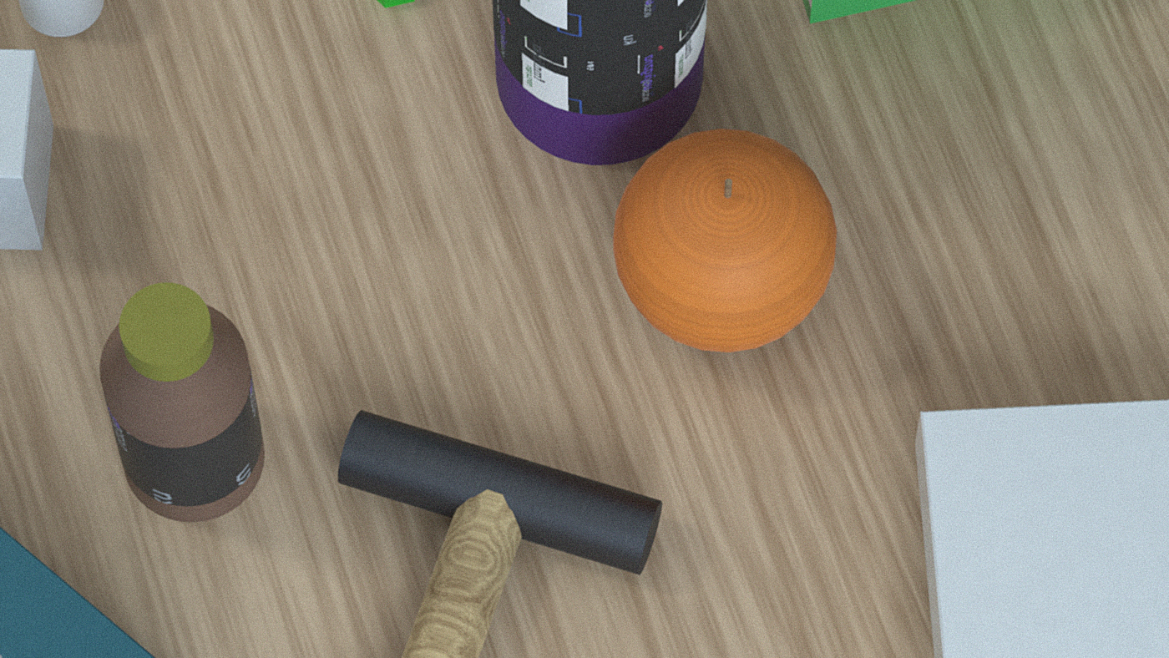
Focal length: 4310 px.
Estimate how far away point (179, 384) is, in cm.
142.3
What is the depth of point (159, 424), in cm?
143.3
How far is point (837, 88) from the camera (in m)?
1.58
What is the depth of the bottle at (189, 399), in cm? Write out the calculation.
True size ≈ 4.9 cm
Edges: (110, 418), (253, 385)
Size in pixels = √((253 - 110)² + (418 - 385)²) = 147 px
Depth = focal length · true size / size in pixels = 4310 · 4.9 / 147 = 143.7 cm
